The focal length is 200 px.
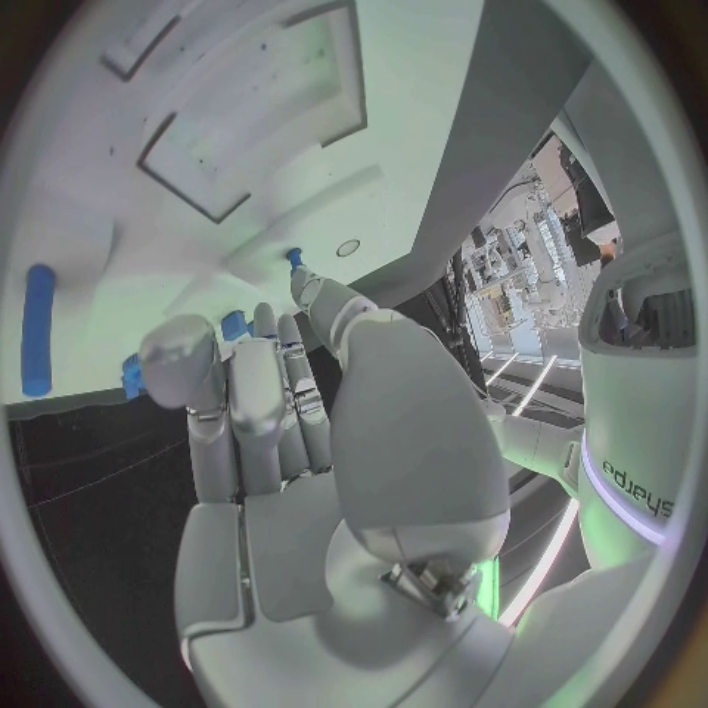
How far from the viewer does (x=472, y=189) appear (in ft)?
0.52

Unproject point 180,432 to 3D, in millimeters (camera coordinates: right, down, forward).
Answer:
(-660, 253, 602)

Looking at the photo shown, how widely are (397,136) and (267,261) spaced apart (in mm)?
108

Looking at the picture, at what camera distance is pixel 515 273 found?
227.5 cm

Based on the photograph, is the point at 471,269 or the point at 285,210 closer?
the point at 285,210

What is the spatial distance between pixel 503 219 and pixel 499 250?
2.799ft

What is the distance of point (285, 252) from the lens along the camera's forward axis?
13.4 centimetres

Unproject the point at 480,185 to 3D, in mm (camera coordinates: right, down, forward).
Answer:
(142, -144, 155)

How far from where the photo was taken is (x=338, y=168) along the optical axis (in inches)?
3.49

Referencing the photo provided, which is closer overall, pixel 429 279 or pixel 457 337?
pixel 429 279

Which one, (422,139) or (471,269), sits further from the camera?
(471,269)

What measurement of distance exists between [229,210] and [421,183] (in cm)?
13.7

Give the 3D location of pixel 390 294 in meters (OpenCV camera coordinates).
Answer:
(0.102, -0.113, 0.460)

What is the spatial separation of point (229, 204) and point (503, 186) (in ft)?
0.95

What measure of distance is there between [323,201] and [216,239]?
0.07 m

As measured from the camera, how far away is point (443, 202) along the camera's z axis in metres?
0.17

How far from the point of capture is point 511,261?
232.7cm

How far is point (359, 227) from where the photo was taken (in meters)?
0.15

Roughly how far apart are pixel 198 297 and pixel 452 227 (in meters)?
0.31

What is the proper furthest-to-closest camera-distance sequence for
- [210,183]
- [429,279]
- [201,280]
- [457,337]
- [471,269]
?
[471,269], [457,337], [429,279], [201,280], [210,183]

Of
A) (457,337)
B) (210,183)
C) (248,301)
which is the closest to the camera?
(210,183)

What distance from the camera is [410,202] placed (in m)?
0.15

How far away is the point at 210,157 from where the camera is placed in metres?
0.04
